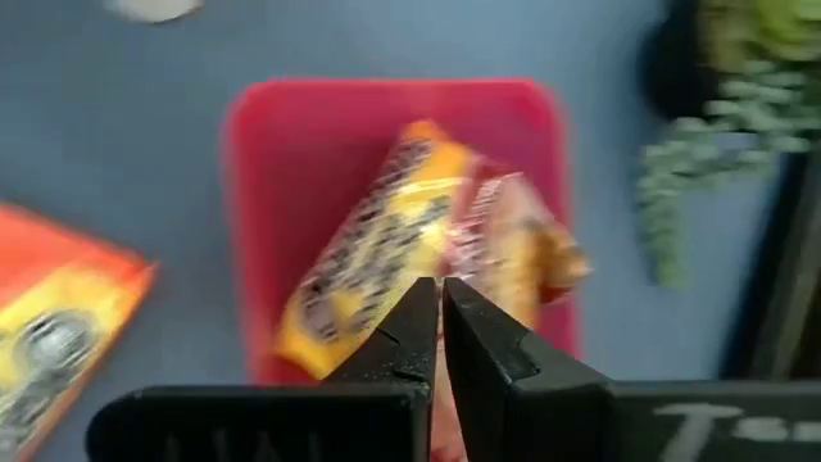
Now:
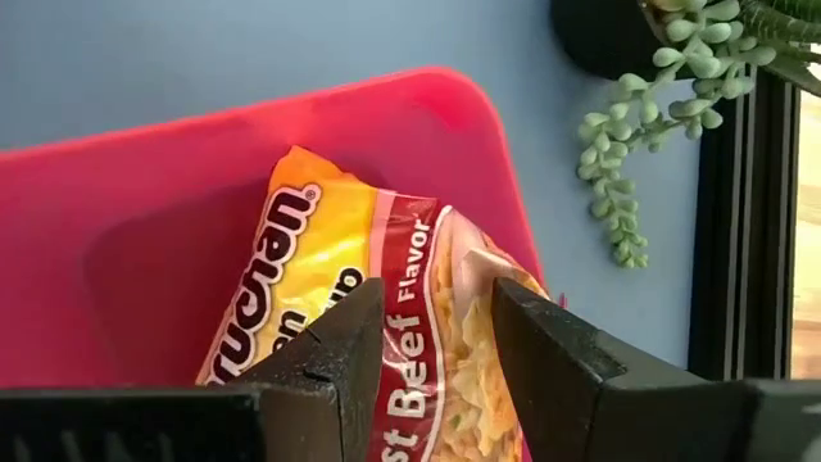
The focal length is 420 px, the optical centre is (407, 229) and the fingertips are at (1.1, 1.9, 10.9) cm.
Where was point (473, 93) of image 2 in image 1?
[546, 98]
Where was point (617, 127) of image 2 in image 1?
[674, 161]
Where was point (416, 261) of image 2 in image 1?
[486, 201]
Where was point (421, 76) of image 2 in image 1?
[516, 84]
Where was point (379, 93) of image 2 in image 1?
[485, 85]
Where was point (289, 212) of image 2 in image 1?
[406, 156]
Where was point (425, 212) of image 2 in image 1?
[499, 172]
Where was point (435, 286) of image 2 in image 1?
[492, 215]
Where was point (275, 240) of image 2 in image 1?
[393, 171]
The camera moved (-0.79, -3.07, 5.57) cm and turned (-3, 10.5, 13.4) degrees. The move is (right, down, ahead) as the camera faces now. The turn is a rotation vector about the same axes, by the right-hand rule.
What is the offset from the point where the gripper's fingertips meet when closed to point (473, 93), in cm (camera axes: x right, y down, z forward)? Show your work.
In image 1: (546, 98)
Lens distortion: small
Without the rotation = (546, 98) rotated by (3, -10.5, -13.4) degrees = (432, 59)
Shift in x = 432 - 473 = -41 px
Pixels from centre = 432 - 407 = 25 px
Depth = (focal length × move right - pixels from centre × move ahead) / shift = (420 × (-0.79) - 25 × 5.57) / (-41) = (-331.8 - 139.25) / (-41) = -471.05 / (-41) = 11.5 cm
Right of the camera = (x - centre x) × depth / focal length = (473 - 407) × 11.5 / 420 = 1.8 cm
Down from the camera = (y - centre y) × depth / focal length = (93 - 229) × 11.5 / 420 = -3.7 cm
Offset = (right, down, depth) - fingertips = (1.8, -3.7, 11.5) - (1.1, 1.9, 10.9) = (0.7, -5.6, 0.6) cm
If I closed now, would that point be between the fingertips? no
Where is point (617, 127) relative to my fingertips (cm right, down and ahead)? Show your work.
In image 1: (674, 161)
Lens distortion: small
Without the rotation = (674, 161) rotated by (3, -10.5, -13.4) degrees = (556, 98)
Shift in x = 556 - 617 = -61 px
Pixels from centre = 556 - 407 = 149 px
Depth = (focal length × move right - pixels from centre × move ahead) / shift = (420 × (-0.79) - 149 × 5.57) / (-61) = (-331.8 - 829.93) / (-61) = -1161.73 / (-61) = 19.0 cm
Right of the camera = (x - centre x) × depth / focal length = (617 - 407) × 19.0 / 420 = 9.5 cm
Down from the camera = (y - centre y) × depth / focal length = (127 - 229) × 19.0 / 420 = -4.6 cm
Offset = (right, down, depth) - fingertips = (9.5, -4.6, 19.0) - (1.1, 1.9, 10.9) = (8.4, -6.5, 8.1) cm
If I closed now, would that point be between the fingertips? no
